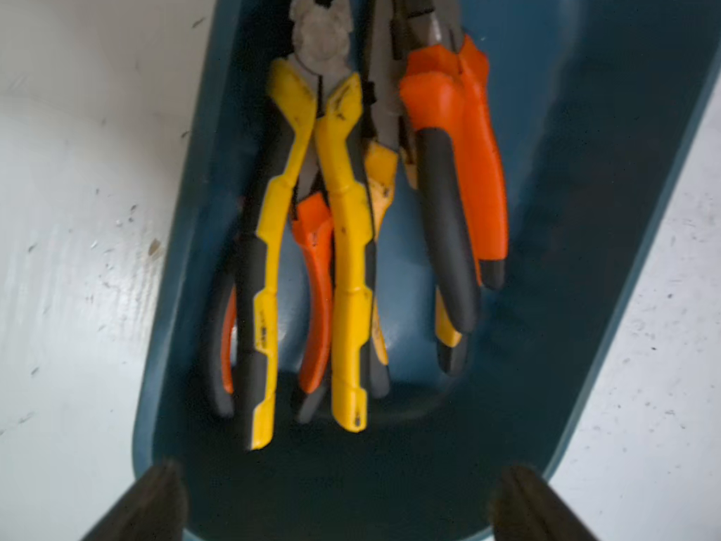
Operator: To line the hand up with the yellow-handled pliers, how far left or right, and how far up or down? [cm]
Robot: The offset is 1cm left and 6cm up.
